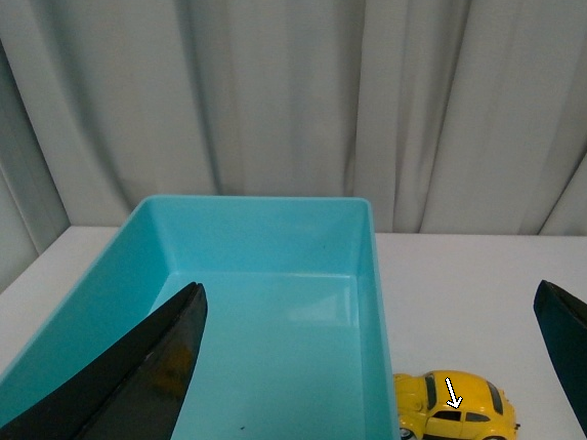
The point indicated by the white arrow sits 0.252 m from the gripper's fingertips.
